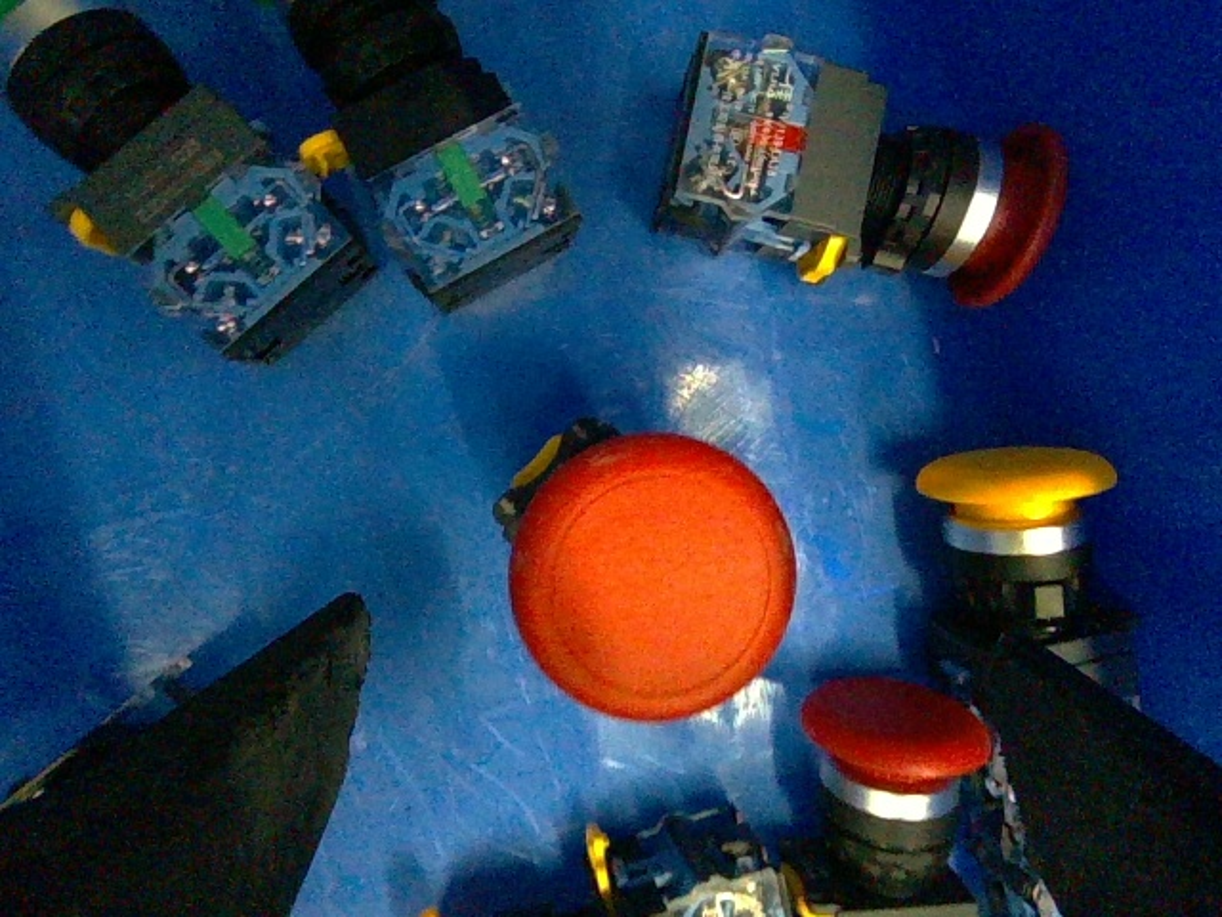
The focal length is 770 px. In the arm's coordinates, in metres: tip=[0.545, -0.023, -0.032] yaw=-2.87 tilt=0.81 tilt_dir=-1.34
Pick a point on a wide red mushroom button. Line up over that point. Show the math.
Wide red mushroom button: pixel (652, 574)
Going straight down, the gripper lands at: (676, 628)
Offset right in the image ≈ -0.004 m
Offset up in the image ≈ 0.006 m
Image right, in the arm's axes = (cos(yaw), sin(yaw)) = (cos(-2.87), sin(-2.87)) = (-0.963, -0.268)
Image up, in the arm's axes = (-sin(yaw), cos(yaw)) = (0.268, -0.963)
Move = offset right × image right + offset up × image up = -0.004 × (-0.963, -0.268) + 0.006 × (0.268, -0.963) = (0.005, -0.005) m
Goal = tip + move = (0.545, -0.023) + (0.005, -0.005) = (0.550, -0.028) m
Length of the move = √(0.005² + (-0.005)²) = 0.007 m
Lined up before the move (within 0.02 m)? 0.007 < 0.02, so yes
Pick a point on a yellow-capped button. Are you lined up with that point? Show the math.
Yellow-capped button: pixel (1014, 488)
Going straight down, the gripper lands at: (676, 628)
Offset right in the image ≈ 0.074 m
Offset up in the image ≈ 0.032 m
Image right, in the arm's axes = (cos(yaw), sin(yaw)) = (cos(-2.87), sin(-2.87)) = (-0.963, -0.268)
Image up, in the arm's axes = (-sin(yaw), cos(yaw)) = (0.268, -0.963)
Move = offset right × image right + offset up × image up = 0.074 × (-0.963, -0.268) + 0.032 × (0.268, -0.963) = (-0.063, -0.051) m
Goal = tip + move = (0.545, -0.023) + (-0.063, -0.051) = (0.482, -0.074) m
Length of the move = √((-0.063)² + (-0.051)²) = 0.081 m
Lined up (within 0.02 m)? 0.081 ≥ 0.02, so no
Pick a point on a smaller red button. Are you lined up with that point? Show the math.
Smaller red button: pixel (894, 736)
Going straight down, the gripper lands at: (676, 628)
Offset right in the image ≈ 0.052 m
Offset up in the image ≈ -0.017 m
Image right, in the arm's axes = (cos(yaw), sin(yaw)) = (cos(-2.87), sin(-2.87)) = (-0.963, -0.268)
Image up, in the arm's axes = (-sin(yaw), cos(yaw)) = (0.268, -0.963)
Move = offset right × image right + offset up × image up = 0.052 × (-0.963, -0.268) + (-0.017) × (0.268, -0.963) = (-0.055, 0.002) m
Goal = tip + move = (0.545, -0.023) + (-0.055, 0.002) = (0.490, -0.021) m
Length of the move = √((-0.055)² + 0.002²) = 0.055 m
Lined up (within 0.02 m)? 0.055 ≥ 0.02, so no
